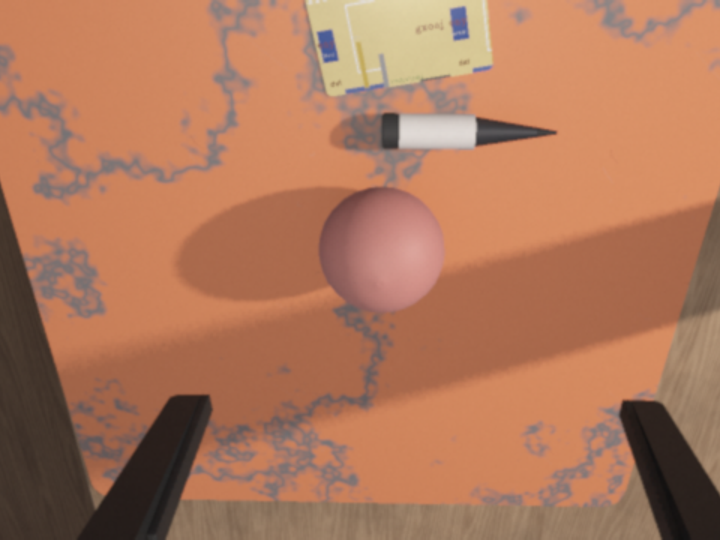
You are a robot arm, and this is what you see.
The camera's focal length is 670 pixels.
- The card at <398, 41> or the spot at <192, 275>: which one is nearer the camera?
= card at <398, 41>
- Estimate how far from the lens the spot at <575, 366> is. In centimetres, please. No need to be exact. Just the number.
= 44
- ok so the ball at <381, 249> and the spot at <495, 309>, which one is further away from the camera in this shot
= spot at <495, 309>
- Report the depth value at the marker at <450, 131>. In centimetres, please. No need to be exact. Just the number.
= 34
